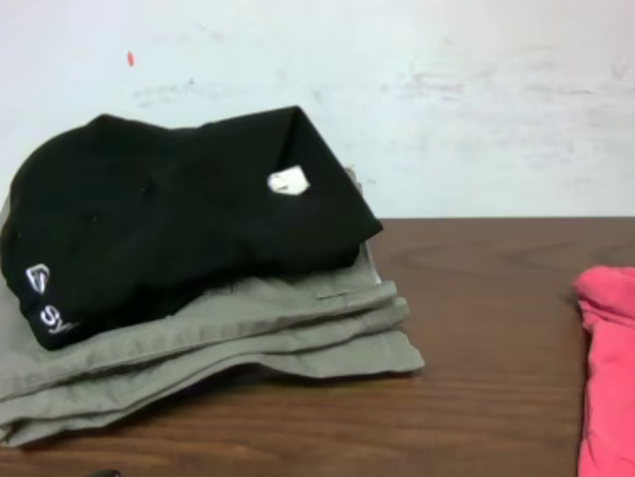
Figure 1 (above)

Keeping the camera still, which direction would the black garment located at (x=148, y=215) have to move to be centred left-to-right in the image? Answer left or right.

right

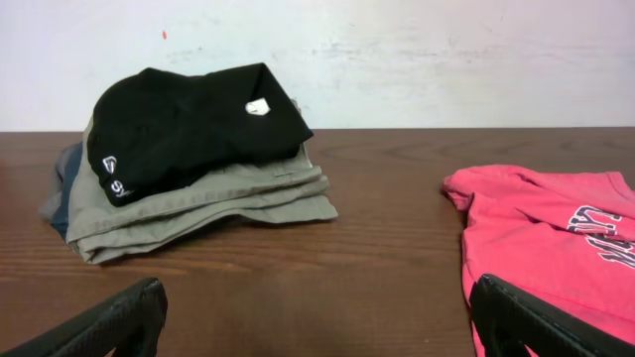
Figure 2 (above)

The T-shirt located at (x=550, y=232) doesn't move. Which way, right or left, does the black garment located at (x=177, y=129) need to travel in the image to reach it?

right

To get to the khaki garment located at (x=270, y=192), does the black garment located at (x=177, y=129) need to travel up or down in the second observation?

down

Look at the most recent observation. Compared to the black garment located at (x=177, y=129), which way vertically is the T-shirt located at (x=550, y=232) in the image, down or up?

down

